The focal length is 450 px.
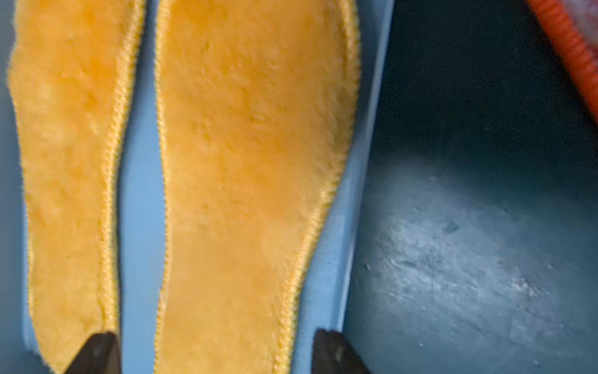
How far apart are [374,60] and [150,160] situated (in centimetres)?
10.0

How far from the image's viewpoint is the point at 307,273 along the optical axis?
182mm

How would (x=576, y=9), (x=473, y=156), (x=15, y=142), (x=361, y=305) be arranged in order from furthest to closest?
(x=15, y=142) → (x=361, y=305) → (x=473, y=156) → (x=576, y=9)

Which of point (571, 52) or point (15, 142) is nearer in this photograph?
point (571, 52)

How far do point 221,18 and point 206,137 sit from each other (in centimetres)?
4.2

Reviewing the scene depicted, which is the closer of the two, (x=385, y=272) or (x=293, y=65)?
(x=293, y=65)

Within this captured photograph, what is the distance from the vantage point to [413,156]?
6.41 inches

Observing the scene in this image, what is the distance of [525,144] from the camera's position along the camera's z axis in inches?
6.02

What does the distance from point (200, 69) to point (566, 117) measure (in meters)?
0.113

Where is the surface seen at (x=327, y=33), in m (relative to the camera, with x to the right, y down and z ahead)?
(0.009, -0.047, 0.146)

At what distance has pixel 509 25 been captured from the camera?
0.472 feet

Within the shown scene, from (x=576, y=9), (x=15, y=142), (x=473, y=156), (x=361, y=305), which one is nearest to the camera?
(x=576, y=9)

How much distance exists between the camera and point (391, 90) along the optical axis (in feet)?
0.521

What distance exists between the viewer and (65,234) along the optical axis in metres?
0.205

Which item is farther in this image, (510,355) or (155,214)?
(155,214)

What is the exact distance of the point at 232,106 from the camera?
0.161 m

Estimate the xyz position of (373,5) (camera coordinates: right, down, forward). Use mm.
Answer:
(24, -56, 151)

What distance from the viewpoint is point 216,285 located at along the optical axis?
18.5 centimetres

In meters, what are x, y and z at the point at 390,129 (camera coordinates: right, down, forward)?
(0.029, -0.019, 0.163)

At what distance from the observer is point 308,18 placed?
0.480ft
